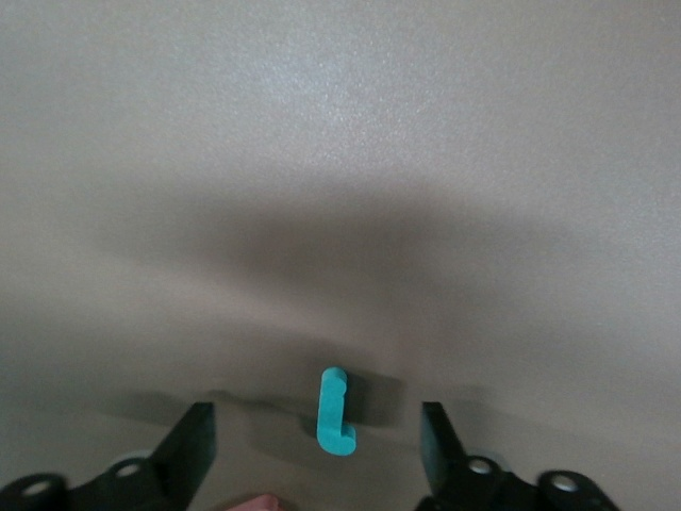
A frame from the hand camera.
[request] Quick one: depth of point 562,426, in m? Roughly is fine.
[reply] Around 0.16 m
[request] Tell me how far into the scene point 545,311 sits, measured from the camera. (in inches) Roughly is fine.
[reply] Around 6 in
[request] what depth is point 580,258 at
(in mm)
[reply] Around 144 mm
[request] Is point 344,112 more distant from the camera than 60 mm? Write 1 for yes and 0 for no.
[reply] 1
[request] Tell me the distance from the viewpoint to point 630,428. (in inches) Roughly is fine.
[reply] Around 6 in
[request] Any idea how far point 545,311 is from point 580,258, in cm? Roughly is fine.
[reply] Around 2 cm
